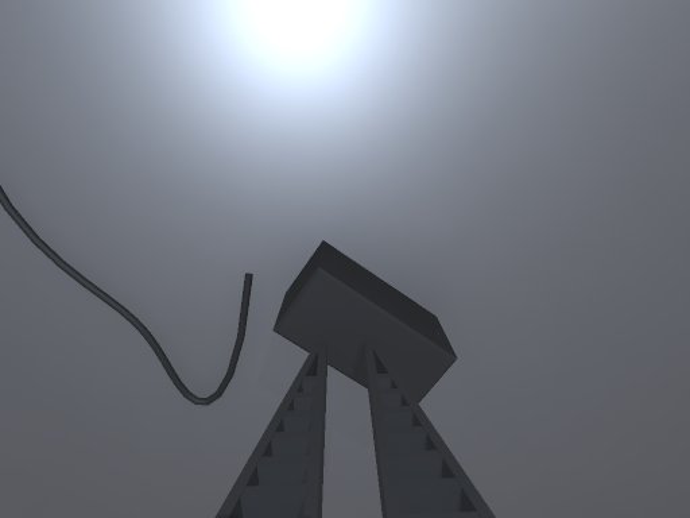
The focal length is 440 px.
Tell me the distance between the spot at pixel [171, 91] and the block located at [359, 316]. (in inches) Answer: 4.9 in
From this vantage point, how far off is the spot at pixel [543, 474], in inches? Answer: 9.7 in
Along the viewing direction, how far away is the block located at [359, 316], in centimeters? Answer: 17.1 cm
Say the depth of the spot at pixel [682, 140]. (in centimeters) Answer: 19.5 cm
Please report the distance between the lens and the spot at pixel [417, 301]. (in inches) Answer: 8.5 in
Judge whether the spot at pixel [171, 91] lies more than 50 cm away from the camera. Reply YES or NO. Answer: NO
